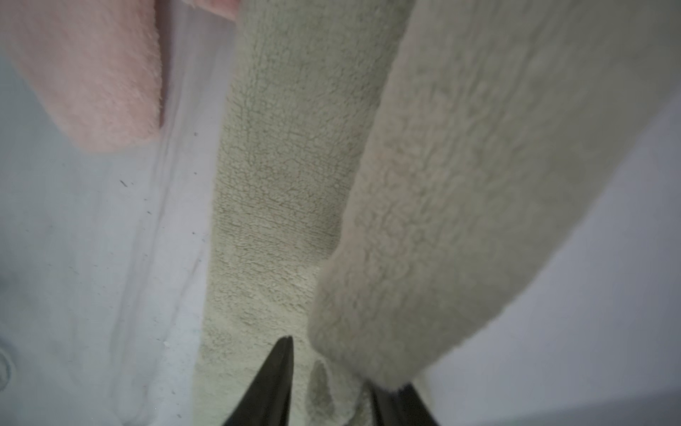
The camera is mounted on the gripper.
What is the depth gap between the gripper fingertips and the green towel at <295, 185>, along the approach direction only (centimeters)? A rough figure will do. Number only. 4
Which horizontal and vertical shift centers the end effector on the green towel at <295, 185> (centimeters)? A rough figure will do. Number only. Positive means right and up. [-2, 5]
